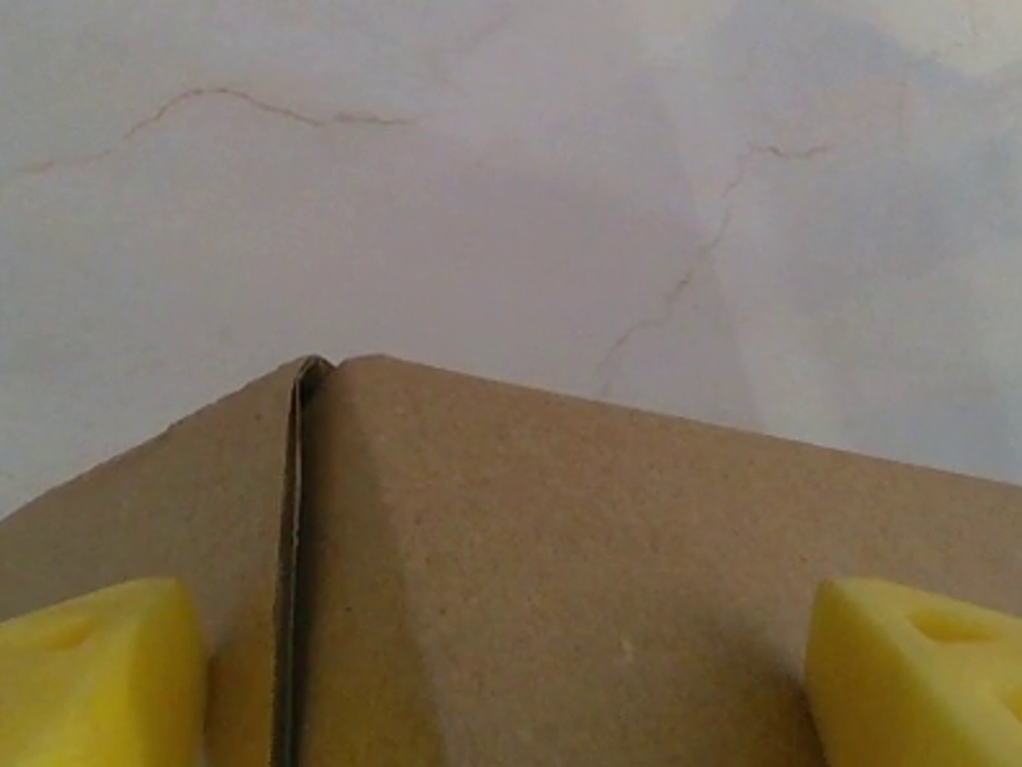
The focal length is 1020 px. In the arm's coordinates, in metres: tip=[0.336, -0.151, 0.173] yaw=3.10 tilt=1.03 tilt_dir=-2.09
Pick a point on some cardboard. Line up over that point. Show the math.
Cardboard: pixel (554, 590)
Spot straight below the gripper: (502, 632)
Error right in the image ≈ 0.000 m
Error up in the image ≈ 0.003 m
Image right, in the arm's axes = (cos(yaw), sin(yaw)) = (cos(3.10), sin(3.10)) = (-0.999, 0.042)
Image up, in the arm's axes = (-sin(yaw), cos(yaw)) = (-0.042, -0.999)
Move = error right * image right + error up * image up = 0.000 * (-0.999, 0.042) + 0.003 * (-0.042, -0.999) = (0.000, -0.003) m
Target = tip + move = (0.336, -0.151) + (0.000, -0.003) = (0.336, -0.154) m
Distance to move = sqrt(0.000^2 + (-0.003)^2) = 0.003 m
Lined up to begin with (within 0.02 m)? 0.003 < 0.02, so yes
